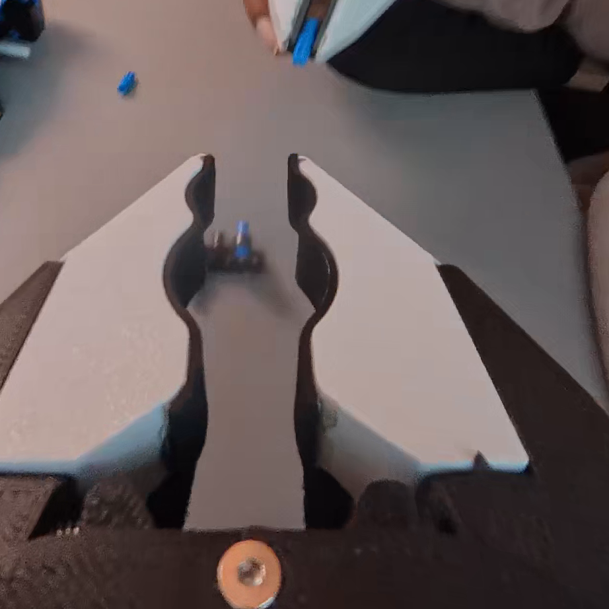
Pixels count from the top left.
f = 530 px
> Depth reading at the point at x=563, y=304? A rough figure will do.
25 centimetres
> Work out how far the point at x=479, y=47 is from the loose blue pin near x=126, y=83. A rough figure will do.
21 centimetres
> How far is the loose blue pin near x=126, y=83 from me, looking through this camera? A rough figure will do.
25 centimetres
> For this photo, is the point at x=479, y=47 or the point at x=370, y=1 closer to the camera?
the point at x=370, y=1
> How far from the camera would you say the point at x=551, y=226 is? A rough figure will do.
27 centimetres
